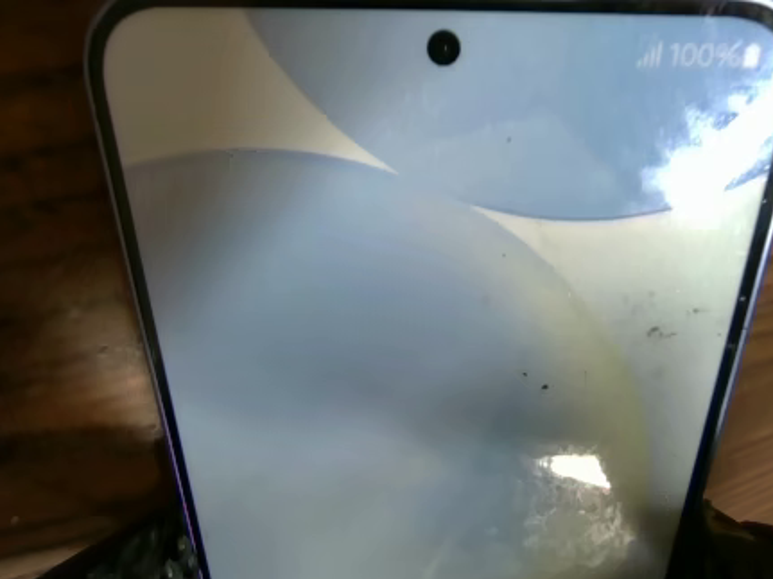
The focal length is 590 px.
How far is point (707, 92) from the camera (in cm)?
6.7
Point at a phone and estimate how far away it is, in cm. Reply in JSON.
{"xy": [447, 190], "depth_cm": 6.9}
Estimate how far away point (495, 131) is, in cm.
6.7
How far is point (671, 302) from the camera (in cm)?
7.7
